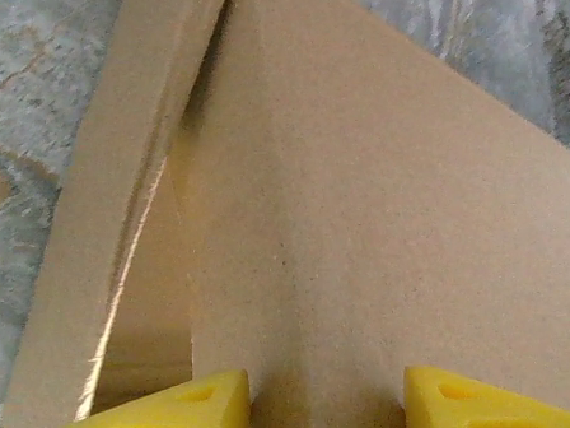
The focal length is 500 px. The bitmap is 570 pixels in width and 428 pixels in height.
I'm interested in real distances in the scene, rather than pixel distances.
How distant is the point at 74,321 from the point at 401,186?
0.096m

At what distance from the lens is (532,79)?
30.2cm

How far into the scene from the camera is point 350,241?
0.334ft

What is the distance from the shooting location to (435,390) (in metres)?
0.077

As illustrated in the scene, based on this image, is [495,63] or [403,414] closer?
[403,414]

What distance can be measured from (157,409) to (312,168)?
2.12 inches

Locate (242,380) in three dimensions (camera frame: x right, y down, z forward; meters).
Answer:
(-0.007, 0.028, 0.086)

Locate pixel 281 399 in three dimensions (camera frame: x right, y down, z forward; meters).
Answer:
(0.000, 0.031, 0.084)

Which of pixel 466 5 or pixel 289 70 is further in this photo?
pixel 466 5

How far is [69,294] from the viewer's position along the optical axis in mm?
145

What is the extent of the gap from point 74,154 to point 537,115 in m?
0.289

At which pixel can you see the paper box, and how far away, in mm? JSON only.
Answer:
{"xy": [411, 219], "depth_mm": 120}

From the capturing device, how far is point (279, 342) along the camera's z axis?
8.8 cm

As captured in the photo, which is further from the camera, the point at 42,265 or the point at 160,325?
the point at 160,325

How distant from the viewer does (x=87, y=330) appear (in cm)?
13.5

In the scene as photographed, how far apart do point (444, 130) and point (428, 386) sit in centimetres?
10.0

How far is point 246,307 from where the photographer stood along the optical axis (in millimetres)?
98

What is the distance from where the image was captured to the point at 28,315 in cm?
16.5
